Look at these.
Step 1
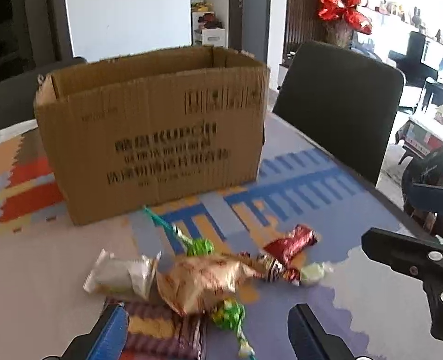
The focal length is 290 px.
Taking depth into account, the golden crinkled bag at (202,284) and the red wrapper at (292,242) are 10.6 centimetres apart.
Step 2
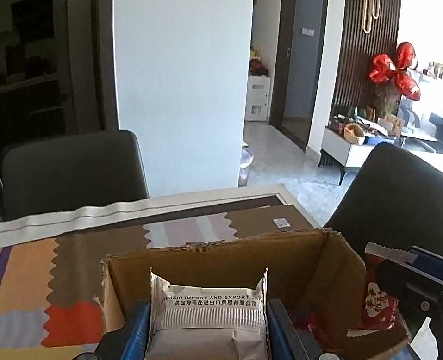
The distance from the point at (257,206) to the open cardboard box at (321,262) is 29.3 centimetres.
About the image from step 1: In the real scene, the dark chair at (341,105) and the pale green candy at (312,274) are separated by 63.1 centimetres, point to point.
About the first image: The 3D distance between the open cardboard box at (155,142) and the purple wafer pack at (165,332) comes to 17.4 centimetres.
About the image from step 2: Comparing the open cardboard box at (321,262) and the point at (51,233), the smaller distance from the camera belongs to the open cardboard box at (321,262).
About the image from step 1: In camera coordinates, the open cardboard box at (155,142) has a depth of 27.2 centimetres.
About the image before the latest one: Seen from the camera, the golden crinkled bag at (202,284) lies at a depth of 19.1 centimetres.
